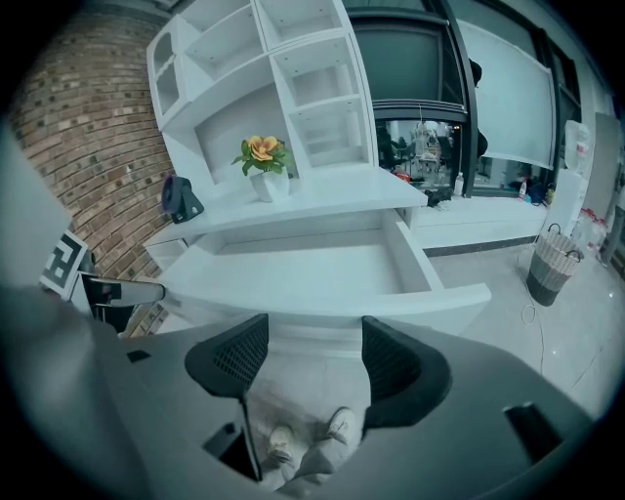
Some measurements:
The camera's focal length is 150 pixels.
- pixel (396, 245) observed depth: 24 centimeters
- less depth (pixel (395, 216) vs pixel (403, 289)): pixel (403, 289)
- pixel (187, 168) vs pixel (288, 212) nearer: pixel (288, 212)
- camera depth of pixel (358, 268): 27 centimeters
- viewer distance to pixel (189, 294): 13 centimeters
